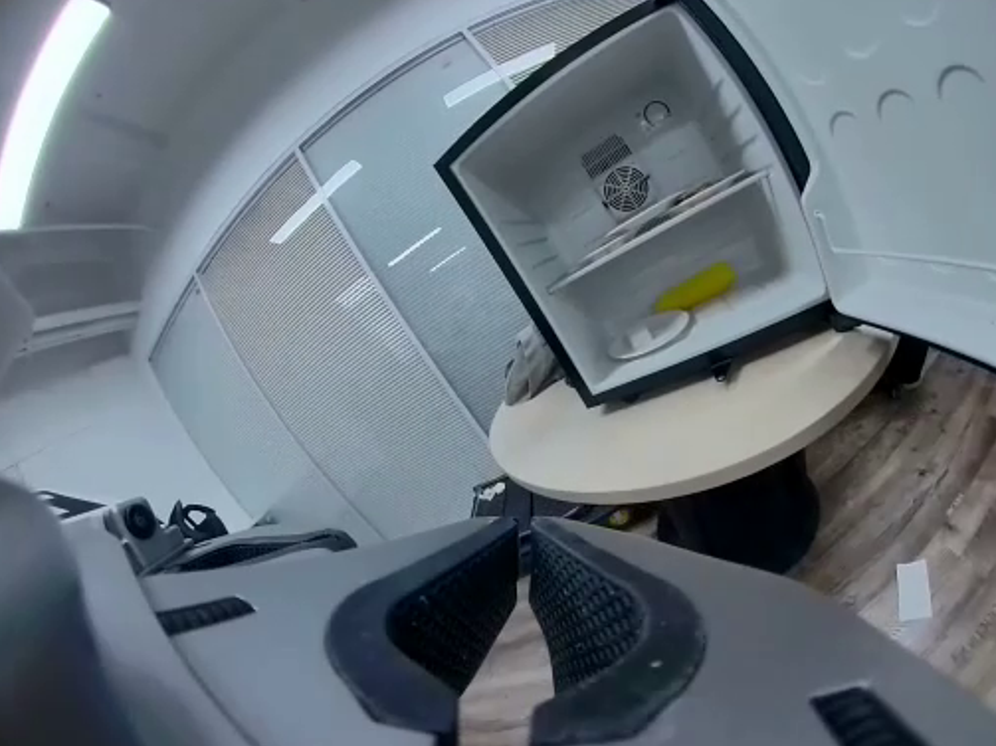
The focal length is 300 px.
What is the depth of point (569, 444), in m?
0.482
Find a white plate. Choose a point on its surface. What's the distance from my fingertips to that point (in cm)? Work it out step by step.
Where the fingertips would meet: at (505, 516), depth ~ 10.7 cm
White plate: at (650, 335), depth ~ 47.5 cm
Forward = object depth - fingertip depth = 47.5 - 10.7 = 36.8 cm
Right of the fingertips ~ 21.9 cm
Down from the fingertips ~ -12.0 cm
Distance = sqrt(forward**2 + right**2 + down**2) = sqrt(36.8**2 + 21.9**2 + (-12.0)**2) = 44.5 cm
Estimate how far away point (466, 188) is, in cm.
39.1
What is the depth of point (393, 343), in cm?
148.9
